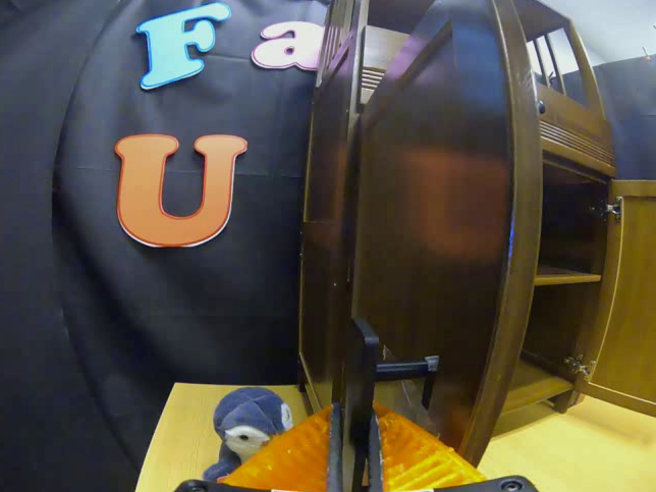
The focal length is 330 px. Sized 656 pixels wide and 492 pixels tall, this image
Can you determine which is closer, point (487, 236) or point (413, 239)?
point (487, 236)

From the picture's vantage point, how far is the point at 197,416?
51.5cm

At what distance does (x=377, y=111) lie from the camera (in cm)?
27.3

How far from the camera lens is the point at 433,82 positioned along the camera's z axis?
16.8cm

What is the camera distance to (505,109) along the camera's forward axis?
10.8 cm

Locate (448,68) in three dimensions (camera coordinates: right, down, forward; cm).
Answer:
(6.4, -11.5, 14.9)

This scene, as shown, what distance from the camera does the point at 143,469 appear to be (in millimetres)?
317

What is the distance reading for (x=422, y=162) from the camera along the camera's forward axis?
187 mm

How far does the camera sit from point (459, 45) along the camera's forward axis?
135mm

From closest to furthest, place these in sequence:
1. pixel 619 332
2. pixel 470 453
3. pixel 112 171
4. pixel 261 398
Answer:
pixel 470 453 < pixel 261 398 < pixel 619 332 < pixel 112 171

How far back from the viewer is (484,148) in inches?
4.93

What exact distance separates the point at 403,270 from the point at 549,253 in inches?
22.99

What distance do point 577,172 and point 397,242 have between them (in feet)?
1.404

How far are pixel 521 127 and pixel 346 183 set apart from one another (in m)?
0.236

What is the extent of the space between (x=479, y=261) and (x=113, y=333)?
0.787 metres

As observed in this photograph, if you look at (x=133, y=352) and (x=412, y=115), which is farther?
(x=133, y=352)

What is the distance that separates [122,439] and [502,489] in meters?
0.986

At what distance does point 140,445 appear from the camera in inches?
24.75

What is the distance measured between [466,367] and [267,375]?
2.294 ft

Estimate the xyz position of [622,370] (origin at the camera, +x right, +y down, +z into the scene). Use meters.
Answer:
(0.534, 0.253, 0.368)

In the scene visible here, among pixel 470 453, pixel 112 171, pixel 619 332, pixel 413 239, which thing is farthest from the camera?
pixel 112 171

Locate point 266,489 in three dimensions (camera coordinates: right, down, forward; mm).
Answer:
(-19, 73, 63)
